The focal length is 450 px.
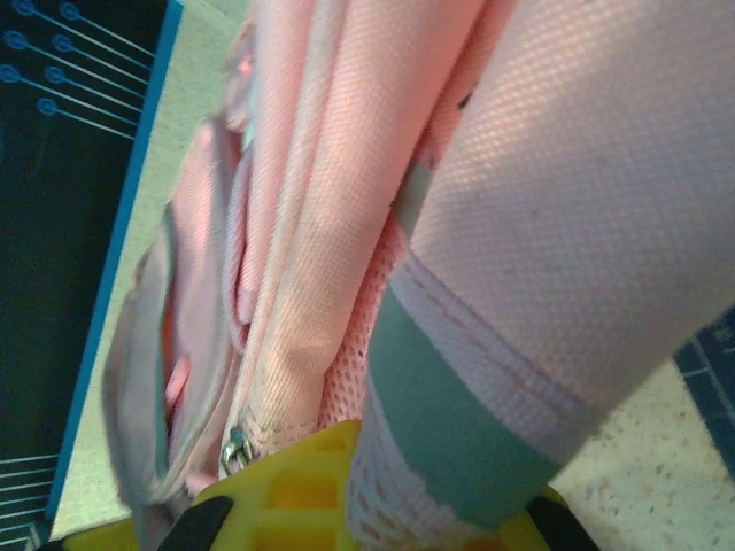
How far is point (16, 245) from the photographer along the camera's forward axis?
51.7 cm

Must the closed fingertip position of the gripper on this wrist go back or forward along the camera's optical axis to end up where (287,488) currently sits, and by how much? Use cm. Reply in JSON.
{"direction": "back", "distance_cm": 2.4}

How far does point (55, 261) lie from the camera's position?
0.55 meters

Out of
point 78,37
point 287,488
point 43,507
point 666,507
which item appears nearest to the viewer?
point 287,488

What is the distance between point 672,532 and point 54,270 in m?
0.64

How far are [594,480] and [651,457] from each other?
0.91 inches

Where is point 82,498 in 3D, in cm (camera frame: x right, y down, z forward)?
(-31.9, 24.3, 49.5)

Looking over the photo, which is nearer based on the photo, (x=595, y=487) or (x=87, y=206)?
(x=595, y=487)

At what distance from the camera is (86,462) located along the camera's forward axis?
1.643 feet

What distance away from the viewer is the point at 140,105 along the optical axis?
573mm

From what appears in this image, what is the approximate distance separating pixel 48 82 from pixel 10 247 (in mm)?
194

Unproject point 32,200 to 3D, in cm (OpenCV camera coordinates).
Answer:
(-39.3, -9.3, 51.9)

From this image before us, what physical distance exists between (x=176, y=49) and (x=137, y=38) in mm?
85

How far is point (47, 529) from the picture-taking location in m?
0.57

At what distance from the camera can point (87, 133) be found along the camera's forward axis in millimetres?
544

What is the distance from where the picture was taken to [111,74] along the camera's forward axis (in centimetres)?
54.6

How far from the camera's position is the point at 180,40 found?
51.3cm

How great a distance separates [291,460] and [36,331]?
2.032 feet

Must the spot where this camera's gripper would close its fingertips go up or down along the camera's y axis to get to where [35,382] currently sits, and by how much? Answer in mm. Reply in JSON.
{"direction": "down", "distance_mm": 94}

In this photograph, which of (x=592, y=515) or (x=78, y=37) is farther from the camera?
(x=78, y=37)

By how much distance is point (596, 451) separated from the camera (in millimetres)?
174

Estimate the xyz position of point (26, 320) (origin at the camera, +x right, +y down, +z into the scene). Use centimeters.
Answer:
(-41.4, 4.9, 53.8)

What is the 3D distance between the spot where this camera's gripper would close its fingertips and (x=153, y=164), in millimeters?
508

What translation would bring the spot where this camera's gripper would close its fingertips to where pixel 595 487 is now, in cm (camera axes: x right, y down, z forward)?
(8.6, 4.6, 7.9)

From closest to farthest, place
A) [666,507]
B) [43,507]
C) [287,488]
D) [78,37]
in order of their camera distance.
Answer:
[287,488], [666,507], [78,37], [43,507]

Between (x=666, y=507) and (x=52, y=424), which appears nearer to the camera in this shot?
(x=666, y=507)

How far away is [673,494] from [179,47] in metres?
0.59
